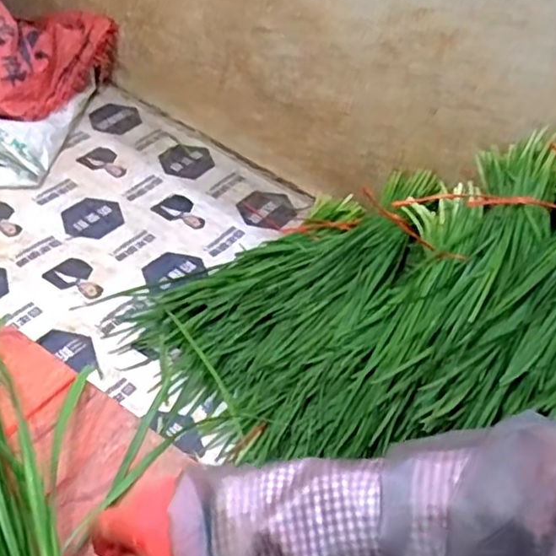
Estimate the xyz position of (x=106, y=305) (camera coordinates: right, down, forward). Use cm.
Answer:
(-32.6, 5.3, 119.2)

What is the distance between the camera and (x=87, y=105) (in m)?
1.696

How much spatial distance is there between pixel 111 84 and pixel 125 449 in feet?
4.812

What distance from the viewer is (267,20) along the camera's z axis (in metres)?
1.354

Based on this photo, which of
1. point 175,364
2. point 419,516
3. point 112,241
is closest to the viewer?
point 419,516

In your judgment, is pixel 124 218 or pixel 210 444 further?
pixel 124 218

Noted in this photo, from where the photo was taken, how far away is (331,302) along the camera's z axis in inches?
43.17

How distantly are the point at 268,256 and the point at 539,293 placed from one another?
493mm

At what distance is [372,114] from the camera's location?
130.7 centimetres

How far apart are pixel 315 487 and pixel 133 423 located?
25.0 centimetres

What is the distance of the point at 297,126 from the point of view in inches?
57.30

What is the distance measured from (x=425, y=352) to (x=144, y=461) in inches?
18.82

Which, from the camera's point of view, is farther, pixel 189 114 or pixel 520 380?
pixel 189 114

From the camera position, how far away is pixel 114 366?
108.7 centimetres

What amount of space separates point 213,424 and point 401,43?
759mm

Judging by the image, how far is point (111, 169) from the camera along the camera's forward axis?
1520 mm

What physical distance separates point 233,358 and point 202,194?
0.532 m

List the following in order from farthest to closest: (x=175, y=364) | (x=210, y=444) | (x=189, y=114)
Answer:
1. (x=189, y=114)
2. (x=175, y=364)
3. (x=210, y=444)

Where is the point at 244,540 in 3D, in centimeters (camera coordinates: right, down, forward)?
(-2.2, 17.0, 40.8)

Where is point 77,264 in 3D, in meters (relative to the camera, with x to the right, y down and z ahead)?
(-0.403, -0.027, 1.257)

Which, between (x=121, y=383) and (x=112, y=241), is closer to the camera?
(x=121, y=383)

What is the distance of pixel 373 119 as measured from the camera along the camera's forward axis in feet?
4.308

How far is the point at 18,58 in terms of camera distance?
59.19 inches
